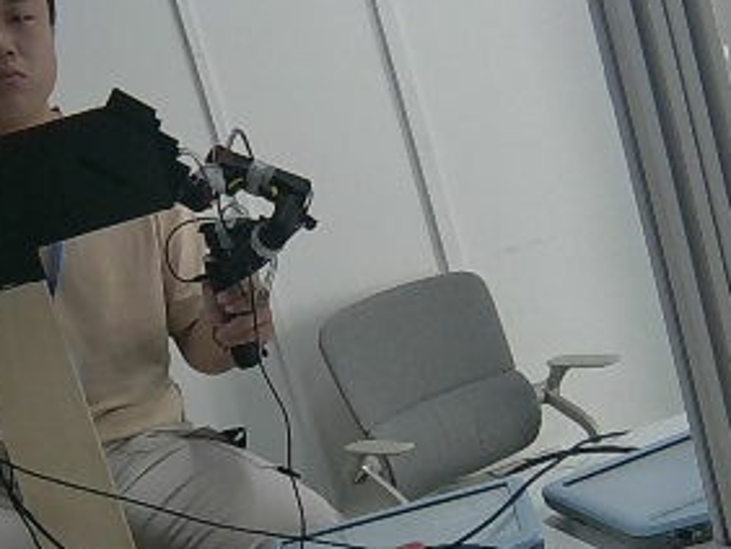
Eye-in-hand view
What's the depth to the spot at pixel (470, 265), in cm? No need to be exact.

Roughly 279 cm.

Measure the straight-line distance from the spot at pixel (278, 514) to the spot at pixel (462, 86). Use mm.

Roughly 1517 mm.

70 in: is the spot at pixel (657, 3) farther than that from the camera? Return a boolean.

False

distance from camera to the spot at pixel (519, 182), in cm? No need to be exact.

Roughly 283 cm.

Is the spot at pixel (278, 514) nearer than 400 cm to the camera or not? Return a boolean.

True

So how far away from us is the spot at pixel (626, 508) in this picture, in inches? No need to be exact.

Roughly 45 in.

